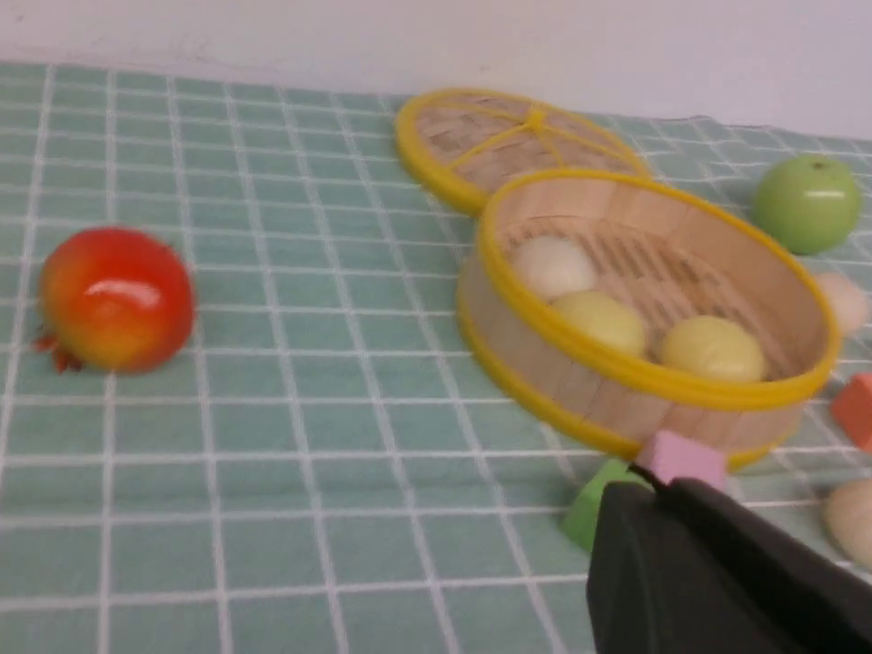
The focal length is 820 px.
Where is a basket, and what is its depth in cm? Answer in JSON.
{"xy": [688, 264], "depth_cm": 58.5}
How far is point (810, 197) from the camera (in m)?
0.646
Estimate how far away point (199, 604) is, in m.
0.350
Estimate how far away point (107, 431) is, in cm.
41.1
